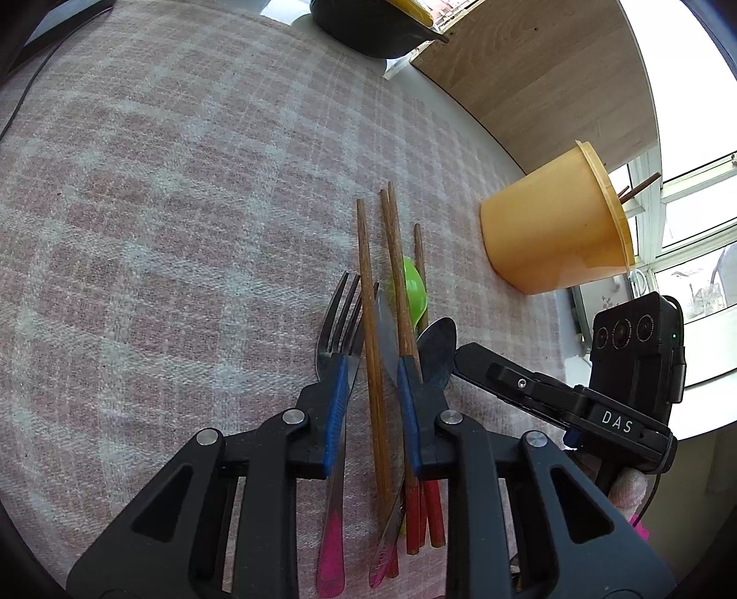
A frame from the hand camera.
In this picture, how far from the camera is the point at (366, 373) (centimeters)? I'd estimate 14 centimeters.
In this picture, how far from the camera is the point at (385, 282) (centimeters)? I'd estimate 16 centimeters.
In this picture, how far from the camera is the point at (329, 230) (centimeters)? I'd estimate 15 centimeters.
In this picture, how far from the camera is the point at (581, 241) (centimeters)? I'd estimate 19 centimeters.
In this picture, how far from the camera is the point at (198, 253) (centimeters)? I'd estimate 10 centimeters.
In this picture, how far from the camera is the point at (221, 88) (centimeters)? I'd estimate 12 centimeters.
